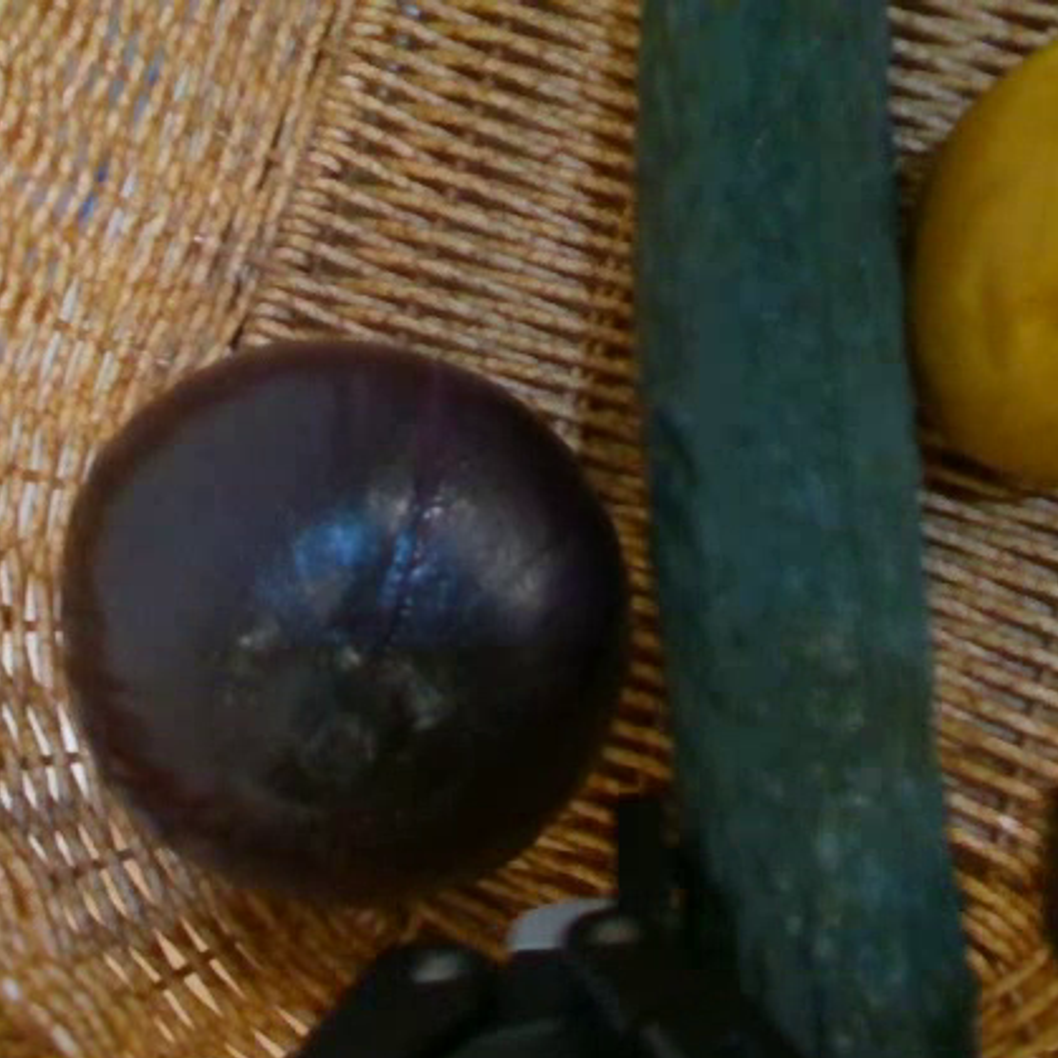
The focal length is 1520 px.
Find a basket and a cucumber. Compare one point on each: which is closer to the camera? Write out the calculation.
Basket: at (41, 208), depth: about 24.8 cm
Cucumber: at (771, 291), depth: about 21.0 cm
Compare the depths: 21.0 < 24.8
Closer to the camera: cucumber
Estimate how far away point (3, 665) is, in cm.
24.7
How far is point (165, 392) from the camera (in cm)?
21.1
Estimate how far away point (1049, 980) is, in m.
0.245
